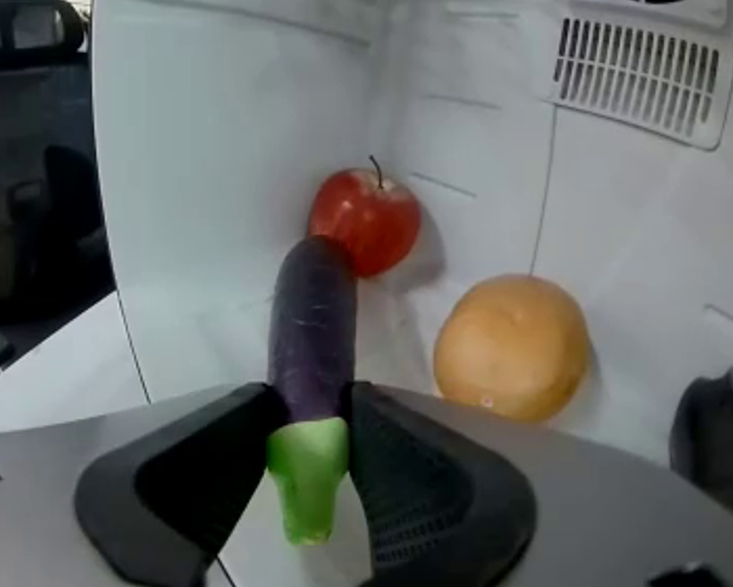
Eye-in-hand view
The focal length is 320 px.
- Report the depth value at the dark purple eggplant near (315, 311). In m, please. No need to be exact. Digits only.
= 0.11
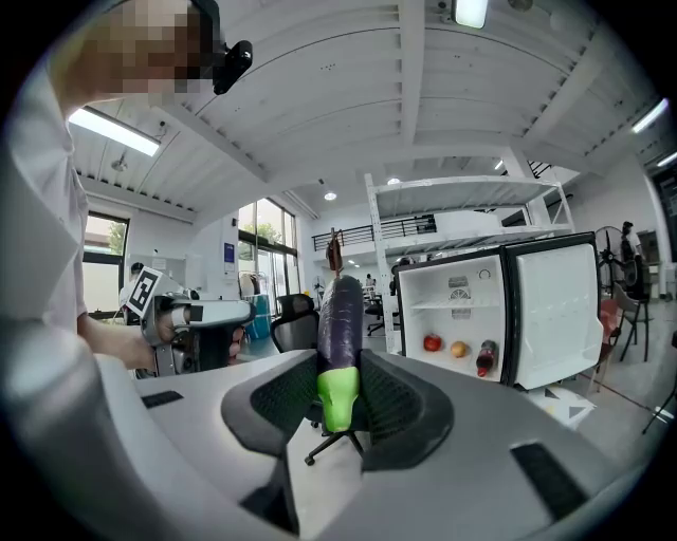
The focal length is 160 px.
- Report the depth value at the eggplant near (342, 318). In m, please. No need to be exact. Digits only.
= 0.11
